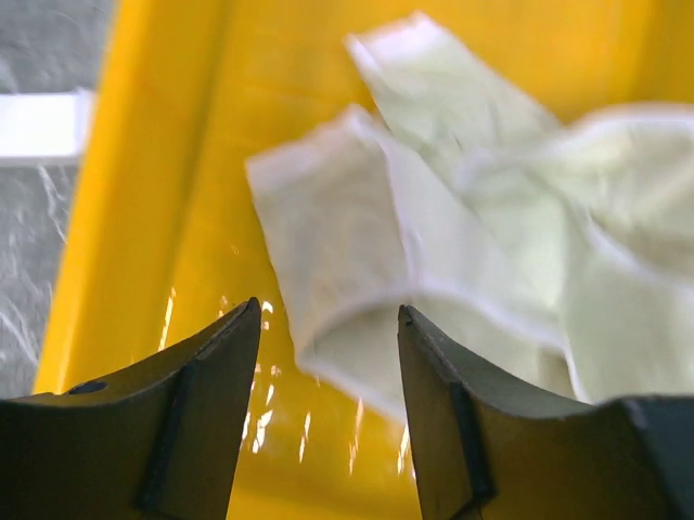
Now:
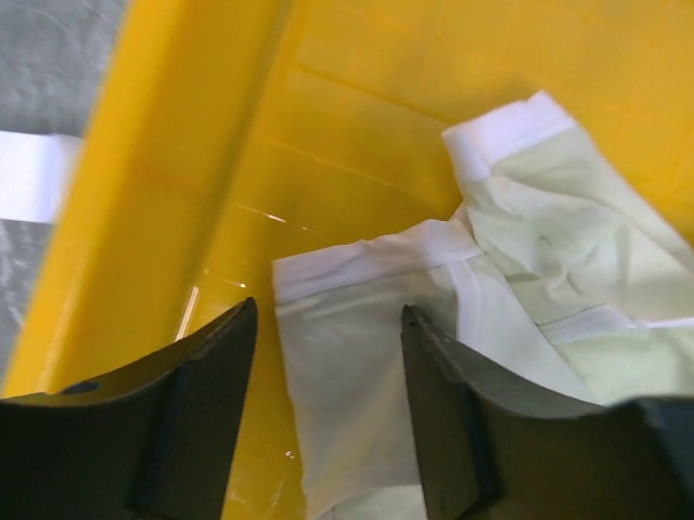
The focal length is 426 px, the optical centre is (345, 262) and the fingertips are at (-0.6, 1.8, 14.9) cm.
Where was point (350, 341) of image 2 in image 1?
[310, 215]
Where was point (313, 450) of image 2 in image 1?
[294, 304]
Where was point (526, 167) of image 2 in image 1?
[416, 69]
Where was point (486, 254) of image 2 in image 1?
[393, 133]
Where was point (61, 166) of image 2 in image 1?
[87, 107]
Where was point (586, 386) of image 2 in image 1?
[495, 237]
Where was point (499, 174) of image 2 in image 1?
[396, 76]
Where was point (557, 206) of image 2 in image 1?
[442, 93]
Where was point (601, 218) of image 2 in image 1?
[475, 97]
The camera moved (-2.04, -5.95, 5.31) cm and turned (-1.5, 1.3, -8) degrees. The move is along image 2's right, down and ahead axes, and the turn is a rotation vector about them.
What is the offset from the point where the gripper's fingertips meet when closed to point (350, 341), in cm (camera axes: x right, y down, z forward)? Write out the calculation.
Same point in image 1: (310, 215)
Lens distortion: small
Without the rotation = (310, 215) rotated by (1.5, -1.3, 8) degrees = (308, 198)
Parallax in y = 198 − 341 = -143 px
Pixels from centre = 198 − 262 = -64 px
Depth = (focal length × move down − pixels from centre × move ahead) / parallax = (426 × (-5.95) − (-64) × 5.31) / (-143) = (-2534.7 − (-339.84)) / (-143) = -2194.86 / (-143) = 15.3 cm
Right of the camera = (x − centre x) × depth / focal length = (350 − 345) × 15.3 / 426 = 0.2 cm
Down from the camera = (y − centre y) × depth / focal length = (341 − 262) × 15.3 / 426 = 2.8 cm
From the fingertips = (right, down, depth) − fingertips = (0.2, 2.8, 15.3) − (-0.6, 1.8, 14.9) = (0.8, 1.0, 0.4) cm
Between the fingers? yes
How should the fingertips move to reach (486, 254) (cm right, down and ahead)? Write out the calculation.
Same point in image 1: (393, 133)
Lens distortion: small
Without the rotation = (393, 133) rotated by (1.5, -1.3, 8) degrees = (402, 128)
Parallax in y = 128 − 254 = -126 px
Pixels from centre = 128 − 262 = -134 px
Depth = (focal length × move down − pixels from centre × move ahead) / parallax = (426 × (-5.95) − (-134) × 5.31) / (-126) = (-2534.7 − (-711.54)) / (-126) = -1823.16 / (-126) = 14.5 cm
Right of the camera = (x − centre x) × depth / focal length = (486 − 345) × 14.5 / 426 = 4.8 cm
Down from the camera = (y − centre y) × depth / focal length = (254 − 262) × 14.5 / 426 = -0.3 cm
From the fingertips = (right, down, depth) − fingertips = (4.8, -0.3, 14.5) − (-0.6, 1.8, 14.9) = (5.4, -2.1, -0.4) cm
Between the fingers? no
